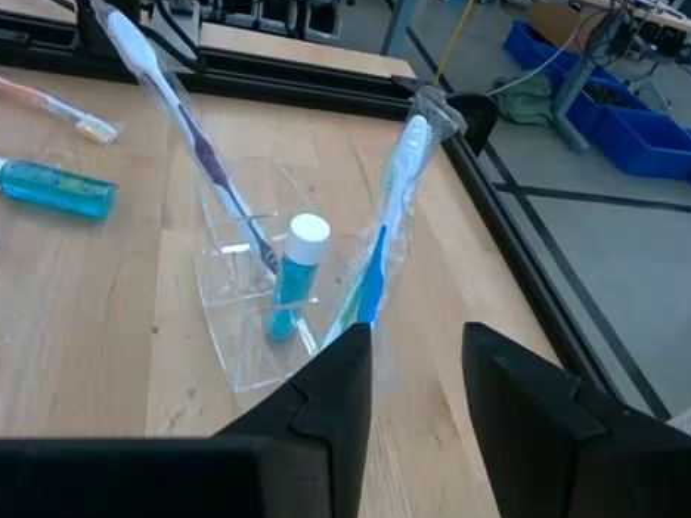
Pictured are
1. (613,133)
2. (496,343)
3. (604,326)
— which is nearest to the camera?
(496,343)

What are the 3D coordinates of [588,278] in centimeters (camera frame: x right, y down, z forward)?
(97.0, 7.7, 184.4)

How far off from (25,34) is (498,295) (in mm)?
502

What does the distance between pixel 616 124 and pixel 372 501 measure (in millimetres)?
2991

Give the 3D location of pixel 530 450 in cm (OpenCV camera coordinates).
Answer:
(2.8, 2.8, 6.9)

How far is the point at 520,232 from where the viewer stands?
0.447m

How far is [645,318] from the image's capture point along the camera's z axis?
176.7 cm

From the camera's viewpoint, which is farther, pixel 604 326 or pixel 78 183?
pixel 604 326

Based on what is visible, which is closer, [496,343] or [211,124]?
[496,343]

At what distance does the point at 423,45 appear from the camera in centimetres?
311.1

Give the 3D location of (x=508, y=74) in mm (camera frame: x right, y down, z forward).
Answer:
(1095, -1236, 3124)

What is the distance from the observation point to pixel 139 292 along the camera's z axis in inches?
12.68

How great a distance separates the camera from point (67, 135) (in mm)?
414

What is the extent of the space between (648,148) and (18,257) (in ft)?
9.625

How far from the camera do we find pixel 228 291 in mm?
340

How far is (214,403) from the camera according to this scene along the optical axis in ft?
0.922

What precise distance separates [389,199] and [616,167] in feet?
9.479

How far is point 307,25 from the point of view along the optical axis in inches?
79.45

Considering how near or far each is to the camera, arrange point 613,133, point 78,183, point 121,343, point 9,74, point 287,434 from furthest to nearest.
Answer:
1. point 613,133
2. point 9,74
3. point 78,183
4. point 121,343
5. point 287,434

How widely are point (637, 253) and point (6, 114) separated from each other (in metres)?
2.301

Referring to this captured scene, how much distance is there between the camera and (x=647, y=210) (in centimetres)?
238.2

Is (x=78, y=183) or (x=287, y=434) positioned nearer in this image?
(x=287, y=434)

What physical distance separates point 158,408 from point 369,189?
28.2 centimetres
